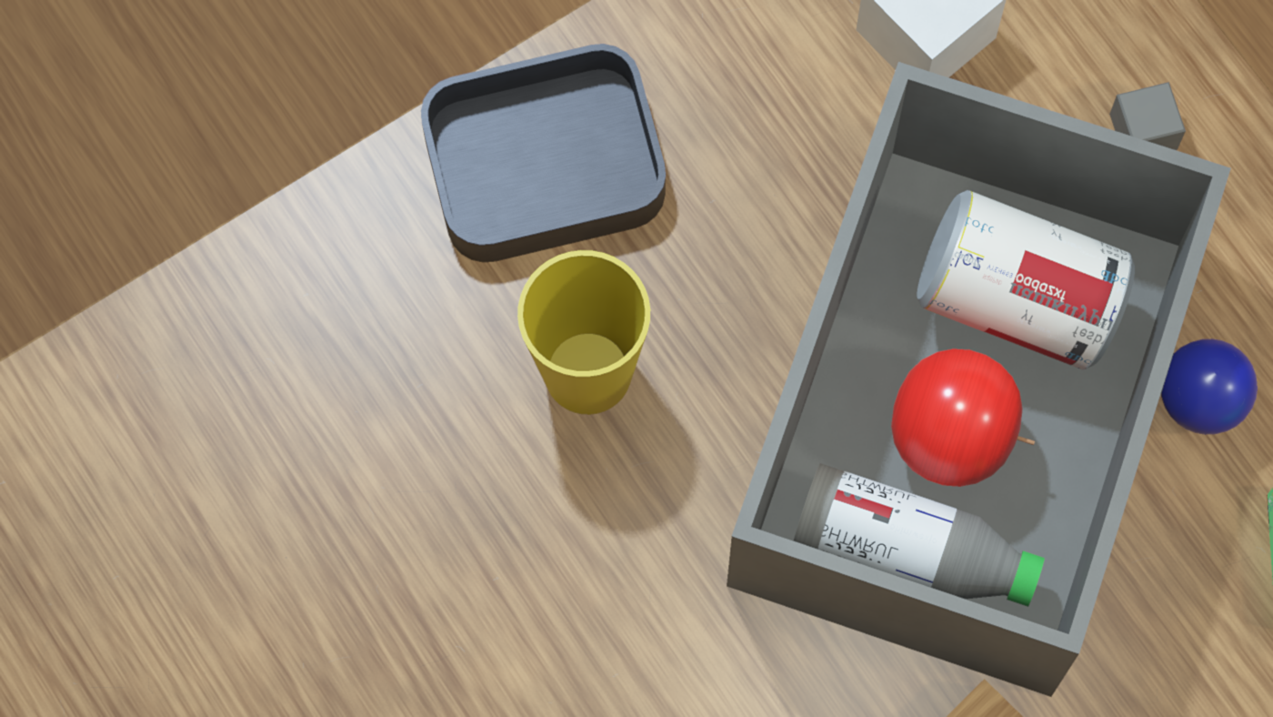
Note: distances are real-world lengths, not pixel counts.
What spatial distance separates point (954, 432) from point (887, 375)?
100mm

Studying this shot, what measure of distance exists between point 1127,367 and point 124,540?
609 mm

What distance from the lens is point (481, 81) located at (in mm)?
1848

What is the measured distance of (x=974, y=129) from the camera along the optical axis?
1781mm

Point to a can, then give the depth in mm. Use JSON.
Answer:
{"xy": [1026, 280], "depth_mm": 1738}

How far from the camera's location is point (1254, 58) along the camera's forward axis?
261.9 cm

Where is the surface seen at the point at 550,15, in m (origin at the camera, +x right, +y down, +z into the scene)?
(-0.075, -0.299, 2.634)

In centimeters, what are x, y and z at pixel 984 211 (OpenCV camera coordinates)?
(20.1, -8.5, 174.7)

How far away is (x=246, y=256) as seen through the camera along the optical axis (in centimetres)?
184.2

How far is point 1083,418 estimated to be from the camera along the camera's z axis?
1.805 m

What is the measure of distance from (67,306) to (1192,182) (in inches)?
45.01

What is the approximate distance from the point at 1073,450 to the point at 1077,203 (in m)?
0.153

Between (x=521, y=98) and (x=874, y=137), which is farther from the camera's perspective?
(x=521, y=98)

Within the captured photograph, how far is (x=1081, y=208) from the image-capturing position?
1836 millimetres

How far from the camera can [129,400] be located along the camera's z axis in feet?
5.952

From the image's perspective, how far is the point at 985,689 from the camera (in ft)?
5.680

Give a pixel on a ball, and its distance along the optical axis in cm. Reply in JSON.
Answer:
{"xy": [1209, 387], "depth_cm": 175.6}

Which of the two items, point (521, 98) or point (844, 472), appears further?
point (521, 98)
